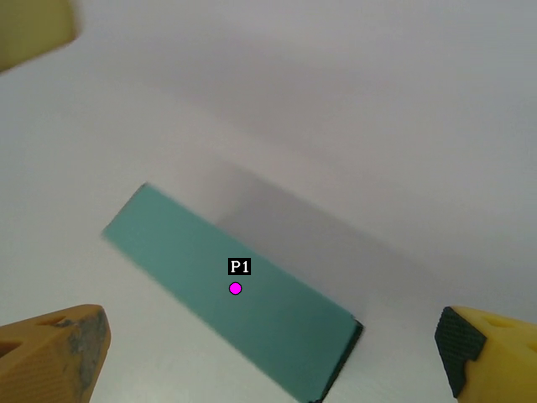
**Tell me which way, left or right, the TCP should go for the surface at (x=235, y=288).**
Left

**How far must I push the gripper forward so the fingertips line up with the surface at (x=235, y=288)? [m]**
About 0.061 m

